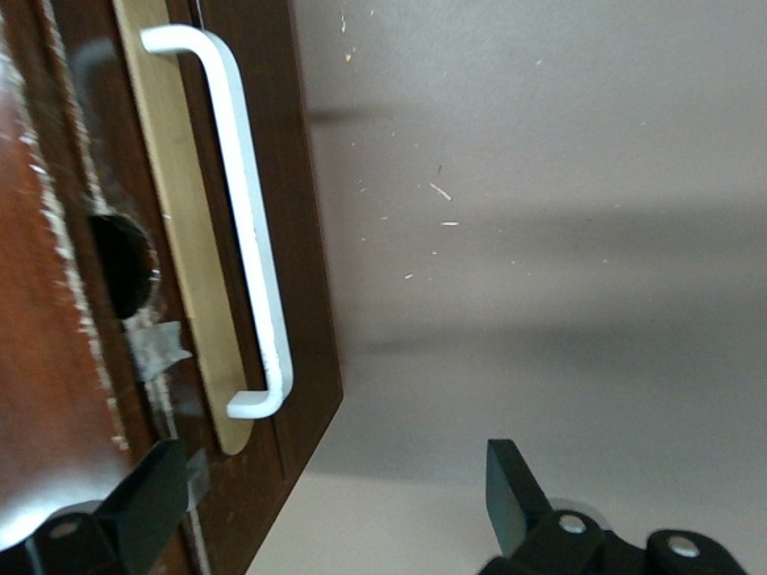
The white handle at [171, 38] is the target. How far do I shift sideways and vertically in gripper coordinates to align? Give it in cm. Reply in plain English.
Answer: The alignment correction needed for the white handle at [171, 38] in the gripper's own frame is 6.1 centimeters to the left and 14.2 centimeters up.
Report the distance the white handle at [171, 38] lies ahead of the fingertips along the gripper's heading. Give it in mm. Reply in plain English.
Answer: Along where the gripper points, the separation between its tips and the white handle at [171, 38] is 31 millimeters.
